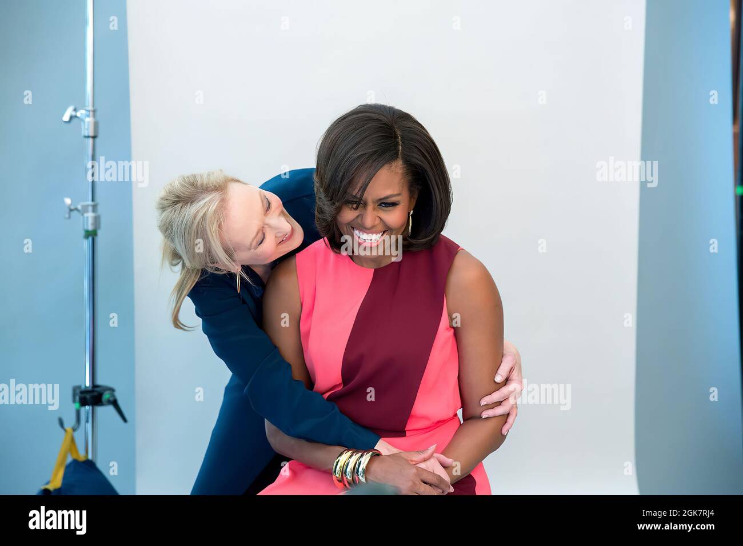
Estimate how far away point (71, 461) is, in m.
1.472
